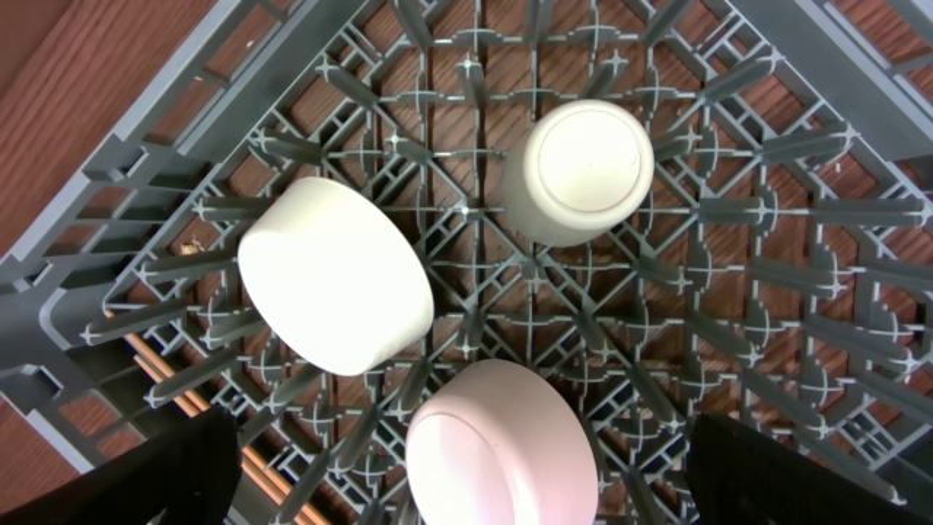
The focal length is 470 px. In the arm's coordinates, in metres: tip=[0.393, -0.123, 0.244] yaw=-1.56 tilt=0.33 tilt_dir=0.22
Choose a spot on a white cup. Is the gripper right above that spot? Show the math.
White cup: at (336, 279)
Going straight down, the gripper lands at: (489, 273)
Error right in the picture: about -0.073 m
Error up in the picture: about 0.011 m
Picture right, in the arm's axes = (cos(yaw), sin(yaw)) = (cos(-1.56), sin(-1.56)) = (0.011, -1.000)
Picture up, in the arm's axes = (-sin(yaw), cos(yaw)) = (1.000, 0.011)
Move = error right * picture right + error up * picture up = -0.073 * (0.011, -1.000) + 0.011 * (1.000, 0.011) = (0.010, 0.073) m
Goal = tip + move = (0.393, -0.123) + (0.010, 0.073) = (0.403, -0.050) m
Distance to move = sqrt(0.010^2 + 0.073^2) = 0.074 m
Lined up (within 0.02 m)? 0.074 >= 0.02, so no
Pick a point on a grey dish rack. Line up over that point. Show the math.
Grey dish rack: at (543, 306)
Going straight down, the gripper lands at: (489, 273)
Error right in the picture: about 0.039 m
Error up in the picture: about -0.023 m
Picture right, in the arm's axes = (cos(yaw), sin(yaw)) = (cos(-1.56), sin(-1.56)) = (0.011, -1.000)
Picture up, in the arm's axes = (-sin(yaw), cos(yaw)) = (1.000, 0.011)
Move = error right * picture right + error up * picture up = 0.039 * (0.011, -1.000) + (-0.023) * (1.000, 0.011) = (-0.023, -0.039) m
Goal = tip + move = (0.393, -0.123) + (-0.023, -0.039) = (0.370, -0.162) m
Distance to move = sqrt((-0.023)^2 + (-0.039)^2) = 0.045 m
Lined up before moving (within 0.02 m)? 0.045 >= 0.02, so no
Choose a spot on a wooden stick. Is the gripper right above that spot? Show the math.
Wooden stick: at (273, 483)
Going straight down, the gripper lands at: (489, 273)
Error right in the picture: about -0.160 m
Error up in the picture: about -0.157 m
Picture right, in the arm's axes = (cos(yaw), sin(yaw)) = (cos(-1.56), sin(-1.56)) = (0.011, -1.000)
Picture up, in the arm's axes = (-sin(yaw), cos(yaw)) = (1.000, 0.011)
Move = error right * picture right + error up * picture up = -0.160 * (0.011, -1.000) + (-0.157) * (1.000, 0.011) = (-0.159, 0.158) m
Goal = tip + move = (0.393, -0.123) + (-0.159, 0.158) = (0.234, 0.035) m
Distance to move = sqrt((-0.159)^2 + 0.158^2) = 0.224 m
Lined up (within 0.02 m)? 0.224 >= 0.02, so no
